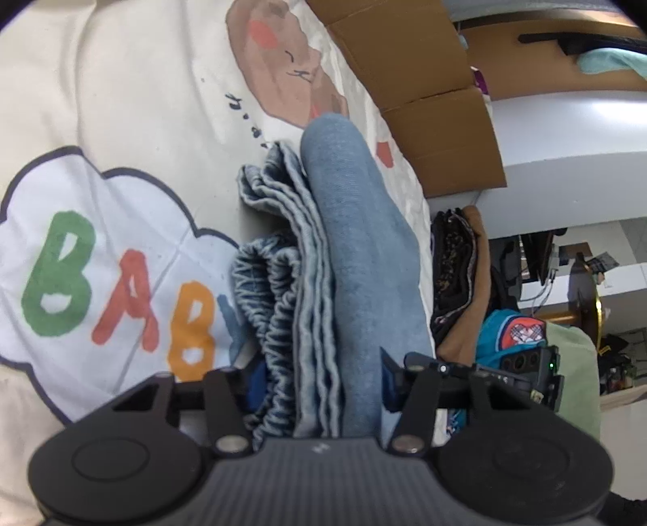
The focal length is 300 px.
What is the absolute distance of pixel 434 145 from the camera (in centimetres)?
52.8

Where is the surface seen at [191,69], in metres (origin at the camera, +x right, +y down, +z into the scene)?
(-0.078, -0.128, 0.133)

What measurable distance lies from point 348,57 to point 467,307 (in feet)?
1.681

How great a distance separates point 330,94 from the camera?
0.995 ft

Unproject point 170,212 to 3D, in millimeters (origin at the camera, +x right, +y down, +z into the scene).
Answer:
(-68, -31, 120)

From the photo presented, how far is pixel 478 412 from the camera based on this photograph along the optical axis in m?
0.068

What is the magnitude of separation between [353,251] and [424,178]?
54.6cm

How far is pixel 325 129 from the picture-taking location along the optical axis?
0.489 feet

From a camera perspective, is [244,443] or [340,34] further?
[340,34]

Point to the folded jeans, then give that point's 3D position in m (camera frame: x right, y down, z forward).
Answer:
[351,259], at (0.014, -0.010, 0.132)

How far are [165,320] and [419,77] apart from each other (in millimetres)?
577

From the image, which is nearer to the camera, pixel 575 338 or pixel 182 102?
pixel 182 102

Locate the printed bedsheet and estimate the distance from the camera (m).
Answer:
(121, 101), 0.096 m

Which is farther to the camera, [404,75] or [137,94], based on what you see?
[404,75]

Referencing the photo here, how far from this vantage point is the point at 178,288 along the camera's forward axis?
11.9cm

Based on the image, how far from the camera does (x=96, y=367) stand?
81mm

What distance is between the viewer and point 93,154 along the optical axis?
8.7 centimetres

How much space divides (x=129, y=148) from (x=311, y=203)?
0.092 meters

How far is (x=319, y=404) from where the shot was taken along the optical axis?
0.118 meters
